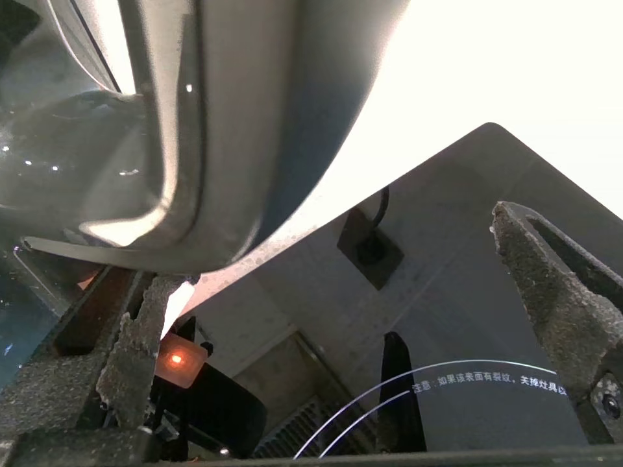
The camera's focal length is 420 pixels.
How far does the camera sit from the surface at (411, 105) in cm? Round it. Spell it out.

twenty centimetres

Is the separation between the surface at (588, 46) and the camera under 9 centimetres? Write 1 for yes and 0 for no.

0

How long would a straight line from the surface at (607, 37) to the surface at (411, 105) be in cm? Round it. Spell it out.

eleven centimetres

